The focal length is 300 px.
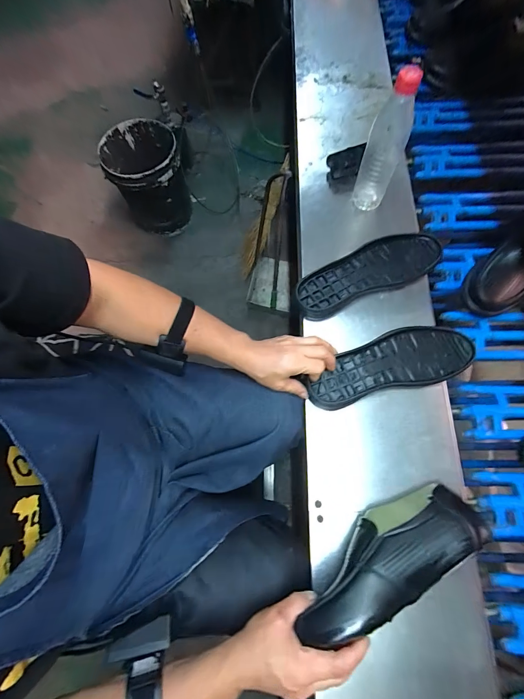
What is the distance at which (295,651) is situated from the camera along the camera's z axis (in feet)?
1.101

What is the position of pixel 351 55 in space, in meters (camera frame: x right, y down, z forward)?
(0.222, -0.726, 0.752)

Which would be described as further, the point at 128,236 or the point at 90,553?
the point at 128,236

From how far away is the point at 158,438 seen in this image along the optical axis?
466mm

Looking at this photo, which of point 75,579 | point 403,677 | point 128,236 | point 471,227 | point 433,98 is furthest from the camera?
point 128,236

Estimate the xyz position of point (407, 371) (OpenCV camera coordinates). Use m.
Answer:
(0.245, 0.037, 0.509)

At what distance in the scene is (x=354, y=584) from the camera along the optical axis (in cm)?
36.4

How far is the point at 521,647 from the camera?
432 mm

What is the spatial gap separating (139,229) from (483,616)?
1.730 metres

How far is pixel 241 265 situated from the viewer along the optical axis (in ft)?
4.825

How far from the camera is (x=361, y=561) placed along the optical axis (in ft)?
1.246

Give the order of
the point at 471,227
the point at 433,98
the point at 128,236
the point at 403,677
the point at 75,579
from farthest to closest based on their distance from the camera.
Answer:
the point at 128,236 → the point at 433,98 → the point at 471,227 → the point at 403,677 → the point at 75,579

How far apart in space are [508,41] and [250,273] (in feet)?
3.268

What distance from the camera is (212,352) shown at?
44.1 centimetres

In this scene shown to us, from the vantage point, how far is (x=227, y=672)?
0.335 meters

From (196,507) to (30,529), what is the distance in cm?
27.2

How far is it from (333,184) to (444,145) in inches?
11.70

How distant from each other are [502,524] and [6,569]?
0.618 m

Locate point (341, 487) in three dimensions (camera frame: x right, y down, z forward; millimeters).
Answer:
(125, 216, 475)

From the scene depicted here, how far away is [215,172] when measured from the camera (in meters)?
1.646

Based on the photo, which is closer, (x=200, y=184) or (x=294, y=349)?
(x=294, y=349)

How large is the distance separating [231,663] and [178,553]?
0.441 feet

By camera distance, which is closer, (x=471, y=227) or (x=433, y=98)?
(x=471, y=227)
